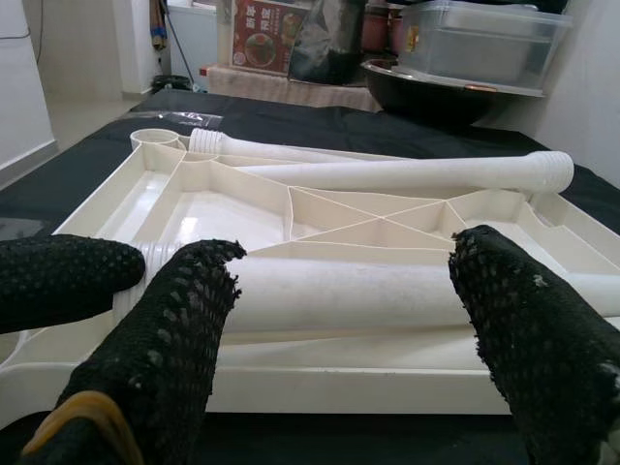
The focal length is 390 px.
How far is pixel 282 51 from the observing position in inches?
44.68

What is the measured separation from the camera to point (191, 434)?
2.76 inches

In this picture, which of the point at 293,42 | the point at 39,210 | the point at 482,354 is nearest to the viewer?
the point at 482,354

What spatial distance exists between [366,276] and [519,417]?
3.85 inches

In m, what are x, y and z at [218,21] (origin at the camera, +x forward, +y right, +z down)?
(1.148, -0.272, -0.607)

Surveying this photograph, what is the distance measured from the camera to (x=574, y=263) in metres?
0.377

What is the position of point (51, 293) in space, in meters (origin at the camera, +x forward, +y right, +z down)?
(0.115, -0.077, 0.020)

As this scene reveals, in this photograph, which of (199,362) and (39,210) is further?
(39,210)

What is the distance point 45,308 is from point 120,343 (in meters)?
0.073

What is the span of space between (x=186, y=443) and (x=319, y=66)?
46.50 inches

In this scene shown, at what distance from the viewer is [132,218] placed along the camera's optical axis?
1.073ft

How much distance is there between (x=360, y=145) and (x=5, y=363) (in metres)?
0.568

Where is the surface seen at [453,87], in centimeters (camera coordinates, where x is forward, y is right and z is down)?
(79.7, 29.4, -28.6)

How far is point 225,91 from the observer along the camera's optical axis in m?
1.168

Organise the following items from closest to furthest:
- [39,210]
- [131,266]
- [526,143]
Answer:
[131,266]
[39,210]
[526,143]

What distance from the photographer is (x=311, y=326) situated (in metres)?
0.163

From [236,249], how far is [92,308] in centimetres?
5.9

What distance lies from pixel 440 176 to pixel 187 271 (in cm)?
39.4

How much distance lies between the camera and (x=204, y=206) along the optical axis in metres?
0.380

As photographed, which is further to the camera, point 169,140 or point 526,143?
point 526,143

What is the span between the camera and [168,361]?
6.2cm

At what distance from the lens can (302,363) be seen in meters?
0.177
